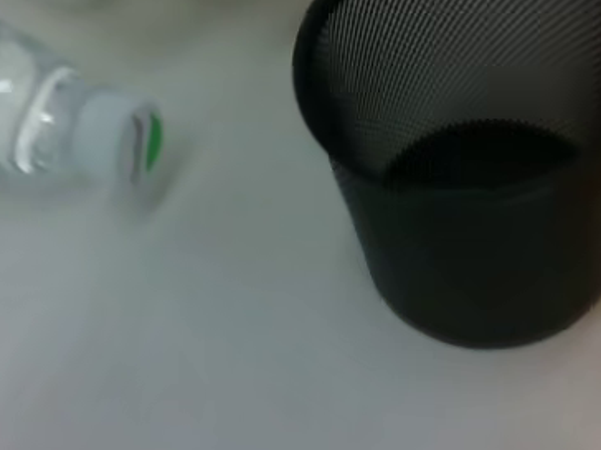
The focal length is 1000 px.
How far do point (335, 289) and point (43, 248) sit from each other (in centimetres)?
10.8

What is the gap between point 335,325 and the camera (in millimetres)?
317

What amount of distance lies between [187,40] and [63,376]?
13.9cm

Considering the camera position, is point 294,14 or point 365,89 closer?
point 365,89

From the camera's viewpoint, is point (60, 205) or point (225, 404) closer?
point (225, 404)

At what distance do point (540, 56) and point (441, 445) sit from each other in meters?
0.12

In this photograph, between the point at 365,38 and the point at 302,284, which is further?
the point at 302,284

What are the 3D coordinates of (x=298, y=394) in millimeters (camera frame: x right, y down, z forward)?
(-1, 52, 309)

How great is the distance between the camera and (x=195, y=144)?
0.36 meters

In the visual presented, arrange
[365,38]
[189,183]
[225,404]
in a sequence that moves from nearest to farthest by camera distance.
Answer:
1. [365,38]
2. [225,404]
3. [189,183]

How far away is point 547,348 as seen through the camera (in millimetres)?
300

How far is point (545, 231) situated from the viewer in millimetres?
246

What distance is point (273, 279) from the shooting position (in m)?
0.33

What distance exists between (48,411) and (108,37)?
0.15 metres

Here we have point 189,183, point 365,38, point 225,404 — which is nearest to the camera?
point 365,38

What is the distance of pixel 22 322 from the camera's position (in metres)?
0.34

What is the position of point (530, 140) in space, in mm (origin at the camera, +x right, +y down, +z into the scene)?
(75, -27, 326)

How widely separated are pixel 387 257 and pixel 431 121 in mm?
70

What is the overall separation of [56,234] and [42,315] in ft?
0.10

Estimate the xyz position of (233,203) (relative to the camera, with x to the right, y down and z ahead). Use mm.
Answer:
(-23, -7, 347)

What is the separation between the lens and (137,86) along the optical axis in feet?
1.25

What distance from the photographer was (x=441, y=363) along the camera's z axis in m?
0.30

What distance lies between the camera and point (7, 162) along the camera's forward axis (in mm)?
338
